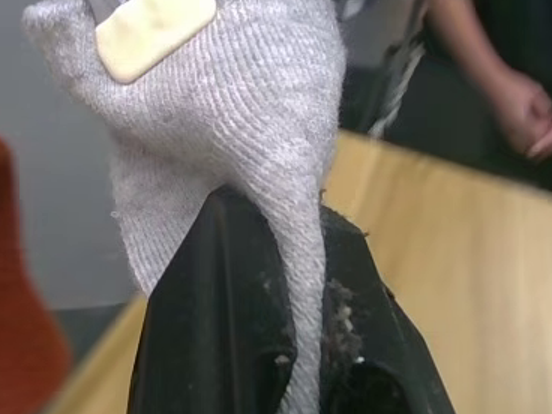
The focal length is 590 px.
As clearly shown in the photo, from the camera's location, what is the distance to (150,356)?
64mm

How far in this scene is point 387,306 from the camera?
7.0 centimetres

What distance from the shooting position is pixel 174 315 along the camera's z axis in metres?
0.064

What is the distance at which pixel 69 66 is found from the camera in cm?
10.8

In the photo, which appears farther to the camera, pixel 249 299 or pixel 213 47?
pixel 213 47

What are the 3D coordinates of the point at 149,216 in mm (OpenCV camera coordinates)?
(-23, 2, 106)

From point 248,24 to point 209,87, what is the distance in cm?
1.4

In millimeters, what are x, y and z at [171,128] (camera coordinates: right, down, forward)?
(-16, -12, 92)

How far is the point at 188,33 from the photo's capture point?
0.309 feet

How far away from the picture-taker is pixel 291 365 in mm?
64

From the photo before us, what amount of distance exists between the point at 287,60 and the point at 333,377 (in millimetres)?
45

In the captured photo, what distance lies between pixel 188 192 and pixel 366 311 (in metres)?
0.041

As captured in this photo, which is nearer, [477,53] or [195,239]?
[195,239]

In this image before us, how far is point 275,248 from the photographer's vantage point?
72mm

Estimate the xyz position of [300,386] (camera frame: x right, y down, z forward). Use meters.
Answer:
(0.003, 0.020, 0.067)

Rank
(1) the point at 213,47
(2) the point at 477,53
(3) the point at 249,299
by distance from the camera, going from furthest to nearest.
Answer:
(2) the point at 477,53 > (1) the point at 213,47 > (3) the point at 249,299

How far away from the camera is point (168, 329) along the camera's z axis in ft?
0.210

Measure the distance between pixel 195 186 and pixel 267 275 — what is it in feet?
0.108

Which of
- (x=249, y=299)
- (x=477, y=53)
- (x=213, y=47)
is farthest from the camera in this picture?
(x=477, y=53)

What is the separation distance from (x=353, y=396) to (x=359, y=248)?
0.062 ft

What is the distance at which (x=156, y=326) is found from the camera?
66 millimetres

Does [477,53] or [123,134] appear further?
[477,53]
